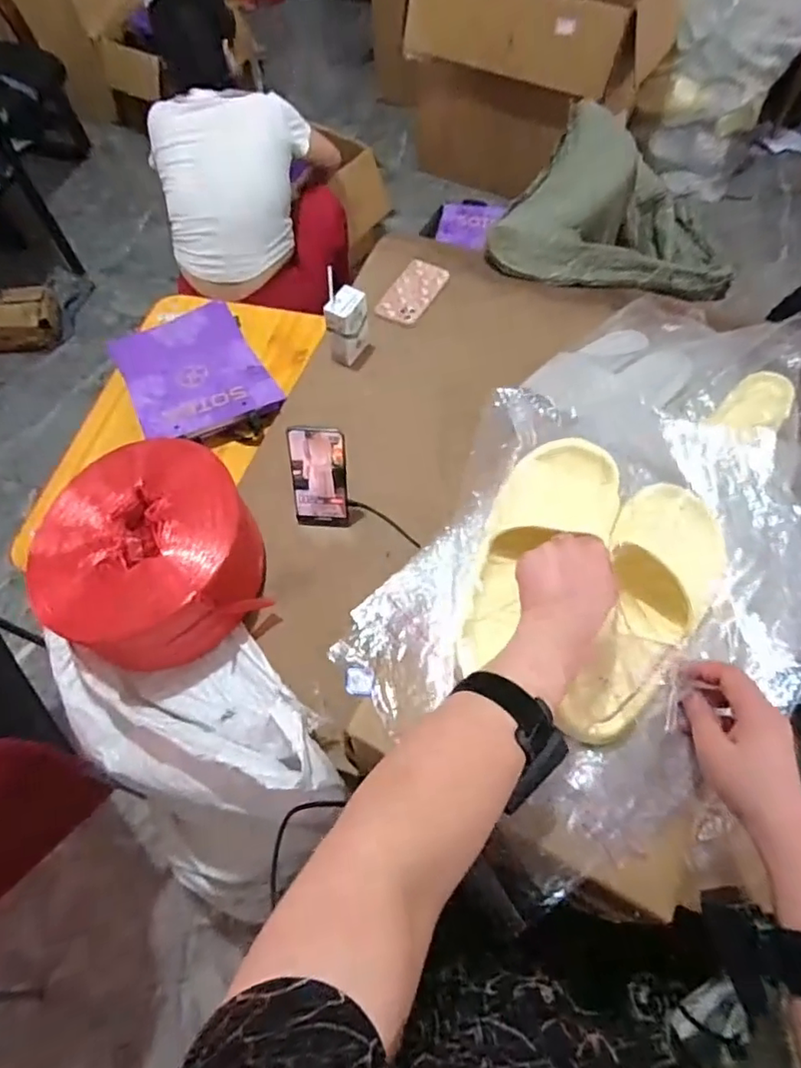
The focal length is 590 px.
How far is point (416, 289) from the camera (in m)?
1.099
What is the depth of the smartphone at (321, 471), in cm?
81.8
